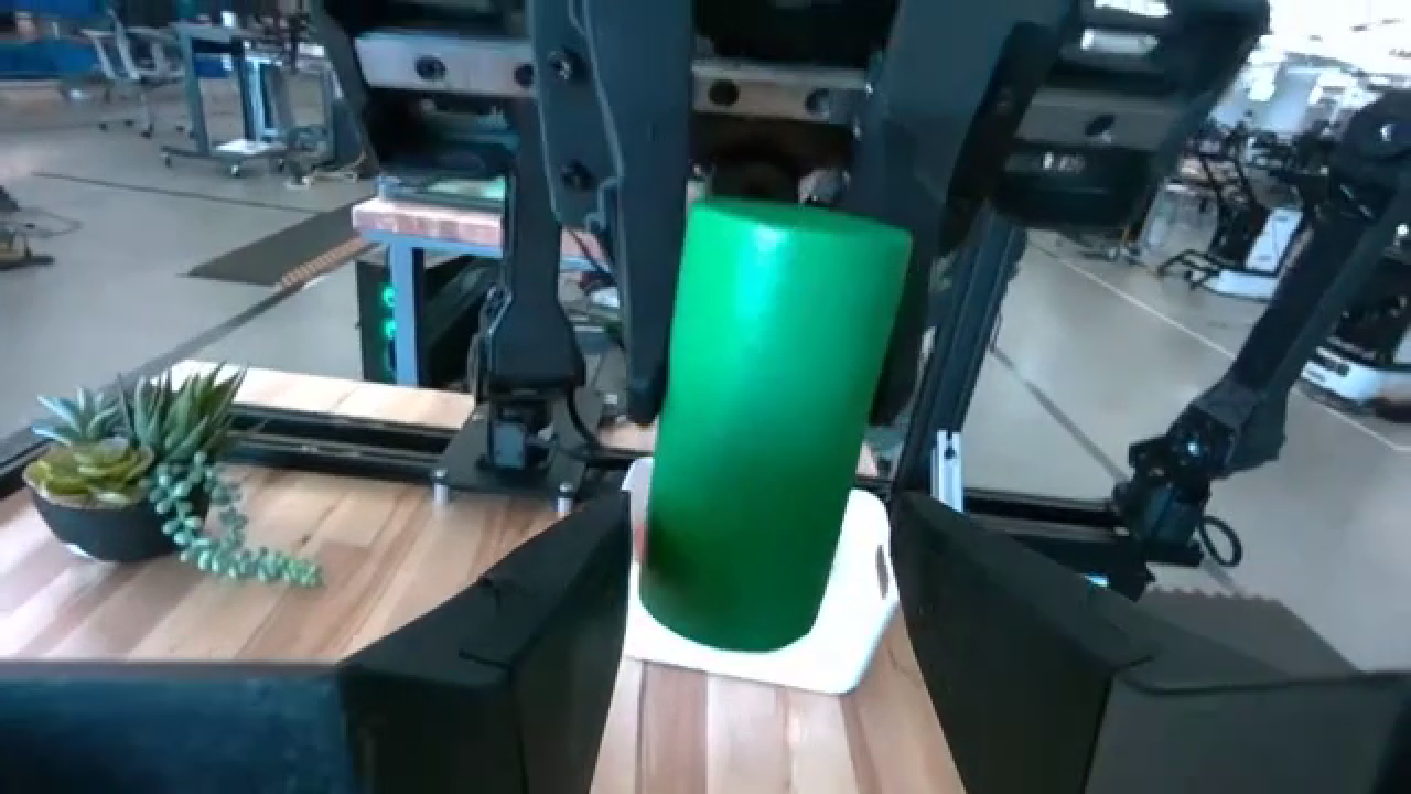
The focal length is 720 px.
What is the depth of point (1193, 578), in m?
2.24
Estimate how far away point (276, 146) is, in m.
5.12
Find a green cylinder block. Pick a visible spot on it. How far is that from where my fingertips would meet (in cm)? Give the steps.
Where the fingertips would meet: pixel (775, 528), depth ≈ 11.0 cm
Green cylinder block: pixel (790, 267), depth ≈ 8.7 cm
Ahead = object depth - fingertip depth = 8.7 - 11.0 = -2.3 cm
Right of the fingertips ≈ 0.0 cm
Down from the fingertips ≈ -3.6 cm
Distance = √(ahead² + right² + down²) = √((-2.3)² + 0.0² + (-3.6)²) = 4.3 cm
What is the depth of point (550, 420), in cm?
63.8
